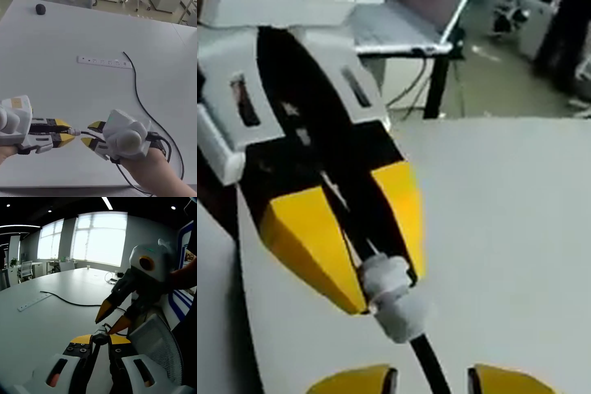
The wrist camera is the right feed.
For the gland at (394, 292), the width is 18 millimetres.
The longest visible dimension of the gland at (394, 292) is 33 millimetres.
The gland at (394, 292) is at a depth of 117 millimetres.
